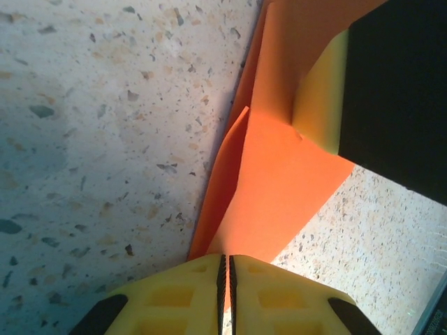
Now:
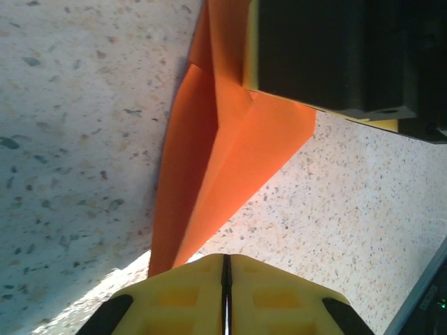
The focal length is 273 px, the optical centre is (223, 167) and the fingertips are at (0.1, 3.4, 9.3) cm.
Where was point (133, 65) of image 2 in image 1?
[170, 107]
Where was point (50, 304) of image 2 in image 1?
out of view
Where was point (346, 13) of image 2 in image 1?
out of view
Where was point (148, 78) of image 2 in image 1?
[187, 122]
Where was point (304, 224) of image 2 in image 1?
[335, 270]
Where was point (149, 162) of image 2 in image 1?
[184, 226]
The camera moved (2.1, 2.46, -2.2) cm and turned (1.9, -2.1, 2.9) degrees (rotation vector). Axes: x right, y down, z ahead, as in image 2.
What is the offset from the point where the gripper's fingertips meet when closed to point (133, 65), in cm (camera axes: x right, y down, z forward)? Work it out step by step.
Same point in image 1: (170, 107)
Lens distortion: small
Without the rotation = (170, 107) rotated by (-1.9, 2.1, -2.9) degrees = (178, 119)
Parallax in y = 119 - 65 = 54 px
Pixels from centre = 119 - 167 = -48 px
Depth = (focal length · move down - pixels from centre · move ahead) / parallax = (273 · 2.46 - (-48) · (-2.2)) / 54 = (671.58 - 105.6) / 54 = 565.98 / 54 = 10.5 cm
Right of the camera = (x - centre x) · depth / focal length = (133 - 223) · 10.5 / 273 = -3.5 cm
Down from the camera = (y - centre y) · depth / focal length = (65 - 167) · 10.5 / 273 = -3.9 cm
From the fingertips = (right, down, depth) - fingertips = (-3.5, -3.9, 10.5) - (0.1, 3.4, 9.3) = (-3.6, -7.3, 1.2) cm
Between the fingers? no
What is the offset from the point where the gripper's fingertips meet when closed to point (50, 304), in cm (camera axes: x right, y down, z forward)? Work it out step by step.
Same point in image 1: out of view, so can't triangulate
Depth by eye ≈ 9.2 cm
Right of the camera = (x - centre x) · depth / focal length = (50 - 223) · 9.2 / 273 = -5.8 cm
Down from the camera = (y - centre y) · depth / focal length = (304 - 167) · 9.2 / 273 = 4.6 cm
From the fingertips = (right, down, depth) - fingertips = (-5.8, 4.6, 9.2) - (0.1, 3.4, 9.3) = (-5.9, 1.2, -0.1) cm
Between the fingers? no
